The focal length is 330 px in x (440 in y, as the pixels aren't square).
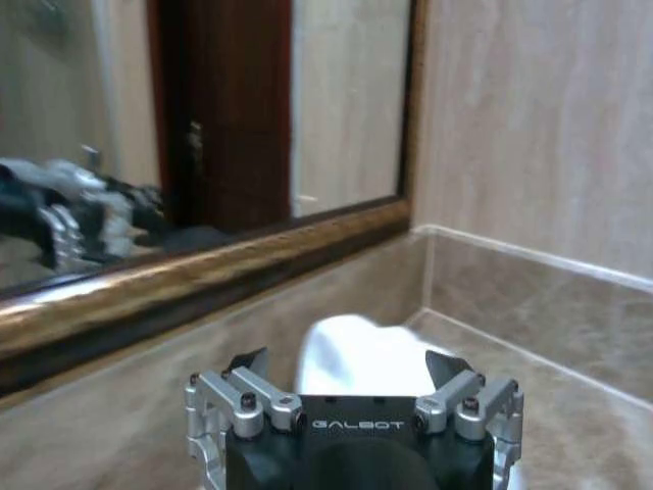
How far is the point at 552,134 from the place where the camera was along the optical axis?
17.53 inches

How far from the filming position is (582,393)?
1.421ft

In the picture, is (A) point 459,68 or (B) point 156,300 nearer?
(B) point 156,300

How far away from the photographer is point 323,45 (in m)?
0.640

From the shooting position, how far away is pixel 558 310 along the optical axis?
0.450m

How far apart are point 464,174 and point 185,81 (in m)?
0.935

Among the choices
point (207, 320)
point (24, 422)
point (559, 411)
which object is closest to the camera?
point (24, 422)

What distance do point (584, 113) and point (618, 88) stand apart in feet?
0.120

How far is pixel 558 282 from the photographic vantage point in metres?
0.449

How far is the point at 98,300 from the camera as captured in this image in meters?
0.190

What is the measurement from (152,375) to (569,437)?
43.3 cm

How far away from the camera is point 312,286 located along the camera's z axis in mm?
357

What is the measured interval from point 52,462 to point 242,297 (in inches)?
5.57

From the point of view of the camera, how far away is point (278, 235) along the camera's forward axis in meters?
0.298

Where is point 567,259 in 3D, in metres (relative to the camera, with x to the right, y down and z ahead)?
(0.319, 0.012, 0.447)

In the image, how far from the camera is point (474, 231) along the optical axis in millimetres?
517

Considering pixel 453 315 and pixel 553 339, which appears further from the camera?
pixel 453 315

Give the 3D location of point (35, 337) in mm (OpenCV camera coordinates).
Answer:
(-155, 35, 170)

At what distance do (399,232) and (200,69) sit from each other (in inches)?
32.52

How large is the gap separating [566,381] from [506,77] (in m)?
0.330

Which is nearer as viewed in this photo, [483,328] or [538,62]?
[538,62]

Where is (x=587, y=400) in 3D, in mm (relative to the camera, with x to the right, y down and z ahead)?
(327, 148, 423)

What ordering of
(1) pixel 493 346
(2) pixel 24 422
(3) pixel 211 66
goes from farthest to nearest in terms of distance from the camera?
(3) pixel 211 66, (1) pixel 493 346, (2) pixel 24 422
